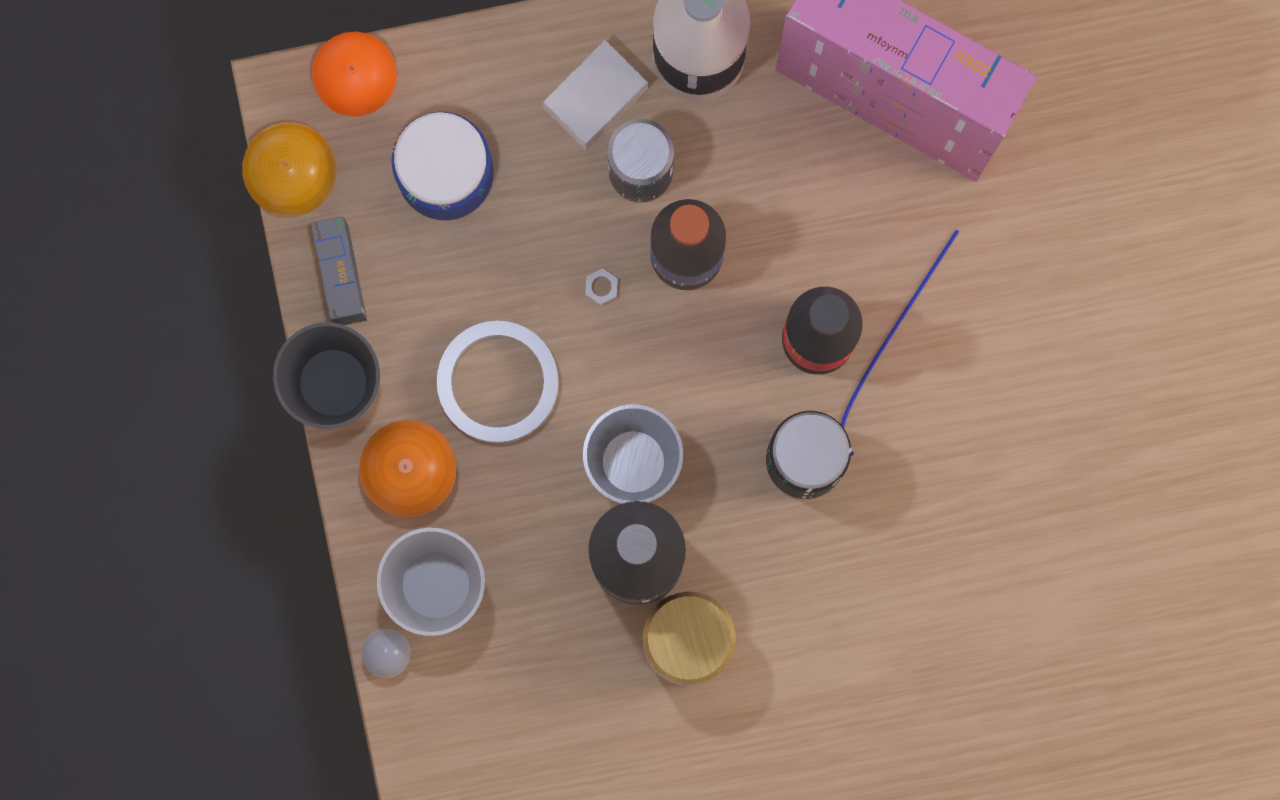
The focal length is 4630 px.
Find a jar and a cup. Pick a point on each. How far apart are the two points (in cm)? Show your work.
Jar: pixel (442, 165), depth ≈ 370.8 cm
Cup: pixel (633, 454), depth ≈ 379.2 cm
Offset in the image plane ≈ 27.8 cm
Depth offset = 379.2 - 370.8 = 8.4 cm
Straight-line distance = sqrt(offset in the image plane^2 + depth offset^2) = sqrt(27.8^2 + 8.4^2) = 29.0 cm
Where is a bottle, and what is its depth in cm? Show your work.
Pixel: (687, 244)
Opposite edges: (650, 244), (724, 244)
Apparent size = 724 - 650 = 74 px
Actual size ≈ 5.9 cm
Depth = focal length * actual size / apparent size = 4630 * 5.9 / 74 = 369.1 cm
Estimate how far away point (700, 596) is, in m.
3.680
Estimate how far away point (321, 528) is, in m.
4.485
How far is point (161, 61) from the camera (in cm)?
451.6
